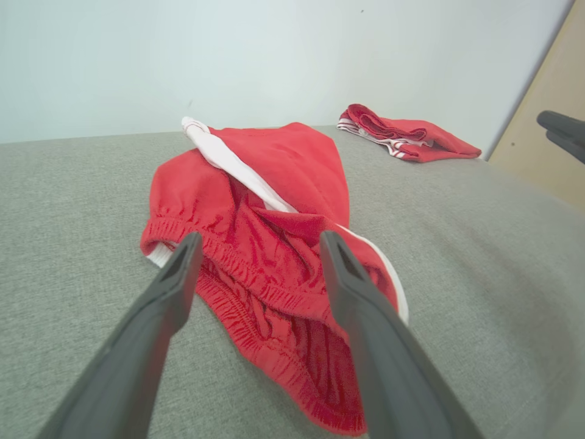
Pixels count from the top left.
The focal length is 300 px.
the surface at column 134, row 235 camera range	217 mm.
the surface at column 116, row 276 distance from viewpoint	186 mm.
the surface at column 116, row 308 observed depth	170 mm.
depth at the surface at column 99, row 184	261 mm.
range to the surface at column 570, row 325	266 mm.
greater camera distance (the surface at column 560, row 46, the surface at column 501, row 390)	The surface at column 560, row 46.
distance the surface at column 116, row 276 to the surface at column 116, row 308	26 mm.
